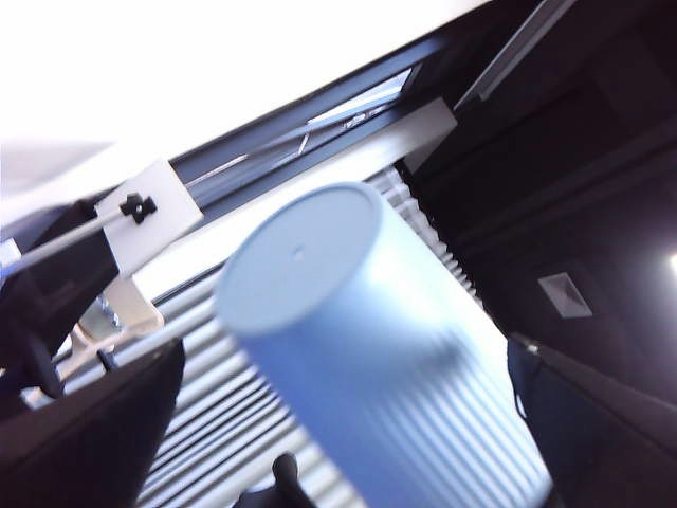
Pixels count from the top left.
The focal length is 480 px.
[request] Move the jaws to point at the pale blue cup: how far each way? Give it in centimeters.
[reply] right: 0.4cm and up: 0.0cm
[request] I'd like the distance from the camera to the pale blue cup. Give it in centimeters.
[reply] 13.3cm
